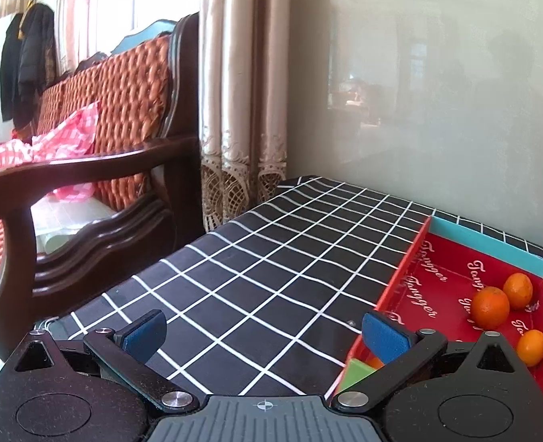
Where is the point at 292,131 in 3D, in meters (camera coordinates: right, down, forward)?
(0.046, -0.198, 0.642)

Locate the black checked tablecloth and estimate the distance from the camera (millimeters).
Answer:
[265,260], 318 millimeters

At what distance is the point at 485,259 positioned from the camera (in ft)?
0.886

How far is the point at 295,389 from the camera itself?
17.6cm

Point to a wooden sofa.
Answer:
(85, 167)

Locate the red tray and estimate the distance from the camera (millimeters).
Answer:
[438, 260], 307 millimeters

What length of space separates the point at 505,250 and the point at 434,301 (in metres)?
0.107

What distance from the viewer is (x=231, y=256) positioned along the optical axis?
0.322 m

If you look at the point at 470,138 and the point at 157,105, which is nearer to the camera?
the point at 470,138

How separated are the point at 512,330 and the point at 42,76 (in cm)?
222.3

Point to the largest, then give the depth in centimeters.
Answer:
(490, 307), 20.5 centimeters

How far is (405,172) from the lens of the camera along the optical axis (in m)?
0.524

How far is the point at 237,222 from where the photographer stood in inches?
15.63

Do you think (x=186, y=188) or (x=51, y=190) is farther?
(x=186, y=188)

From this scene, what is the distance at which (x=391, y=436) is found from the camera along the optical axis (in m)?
0.044

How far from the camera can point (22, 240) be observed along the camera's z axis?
1.248ft

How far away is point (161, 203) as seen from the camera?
67.5cm

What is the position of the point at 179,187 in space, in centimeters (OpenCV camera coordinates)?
(-21.1, -7.8, 66.4)

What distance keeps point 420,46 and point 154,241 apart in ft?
2.253

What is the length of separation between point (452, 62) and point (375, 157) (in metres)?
0.246

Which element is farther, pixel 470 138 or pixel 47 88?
pixel 47 88
